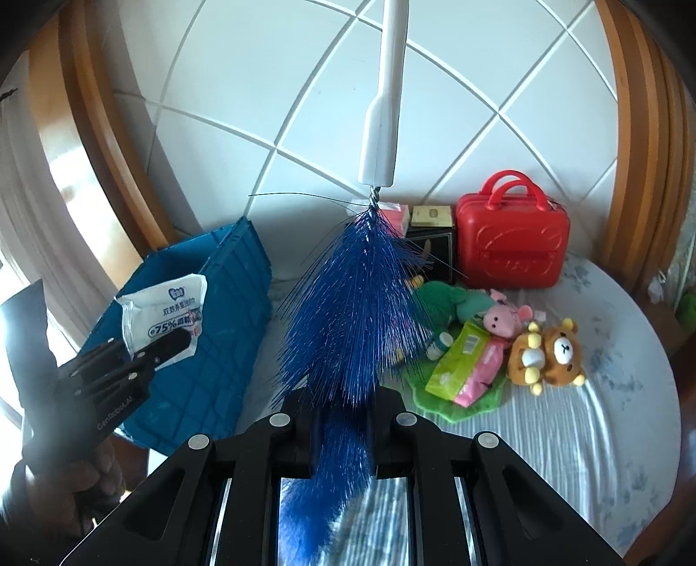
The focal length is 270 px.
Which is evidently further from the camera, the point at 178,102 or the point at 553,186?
the point at 553,186

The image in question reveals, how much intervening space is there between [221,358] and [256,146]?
1.792ft

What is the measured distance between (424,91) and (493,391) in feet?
2.25

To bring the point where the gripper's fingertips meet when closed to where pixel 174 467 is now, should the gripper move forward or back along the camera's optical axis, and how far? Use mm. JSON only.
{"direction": "back", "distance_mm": 83}

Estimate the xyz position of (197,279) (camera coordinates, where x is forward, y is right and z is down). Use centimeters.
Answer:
(22.6, -13.8, -1.7)

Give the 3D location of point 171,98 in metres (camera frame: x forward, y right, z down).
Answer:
(0.493, -0.500, -0.581)

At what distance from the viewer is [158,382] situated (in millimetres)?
311

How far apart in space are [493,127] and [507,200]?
20.9 centimetres

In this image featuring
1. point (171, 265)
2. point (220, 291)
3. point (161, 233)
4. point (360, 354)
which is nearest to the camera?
point (360, 354)

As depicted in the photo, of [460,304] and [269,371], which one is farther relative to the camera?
[269,371]

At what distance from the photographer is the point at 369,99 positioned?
0.51m

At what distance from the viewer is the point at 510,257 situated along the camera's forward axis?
54.5cm

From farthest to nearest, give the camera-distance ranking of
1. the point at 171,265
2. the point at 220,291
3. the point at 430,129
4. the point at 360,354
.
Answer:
the point at 171,265, the point at 430,129, the point at 220,291, the point at 360,354

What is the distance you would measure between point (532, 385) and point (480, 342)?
13.9 cm

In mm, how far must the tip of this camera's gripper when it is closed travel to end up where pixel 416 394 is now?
421

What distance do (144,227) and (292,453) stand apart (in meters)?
0.93

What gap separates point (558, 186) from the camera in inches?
22.09

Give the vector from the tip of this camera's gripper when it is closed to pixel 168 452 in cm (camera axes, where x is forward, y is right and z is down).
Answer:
(17.0, -27.3, 20.5)

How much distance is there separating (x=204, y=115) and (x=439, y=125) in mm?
629

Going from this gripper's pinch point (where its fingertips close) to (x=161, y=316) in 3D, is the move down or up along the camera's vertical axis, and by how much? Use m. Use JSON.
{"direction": "up", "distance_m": 0.023}

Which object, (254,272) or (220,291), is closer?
(220,291)

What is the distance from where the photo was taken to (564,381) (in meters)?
0.36

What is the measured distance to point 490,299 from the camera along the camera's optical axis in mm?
525

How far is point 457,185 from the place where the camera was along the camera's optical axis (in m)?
0.64

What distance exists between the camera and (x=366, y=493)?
1.245ft

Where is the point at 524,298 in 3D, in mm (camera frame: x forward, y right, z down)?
(589, 478, 2)

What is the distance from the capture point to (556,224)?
0.45 m
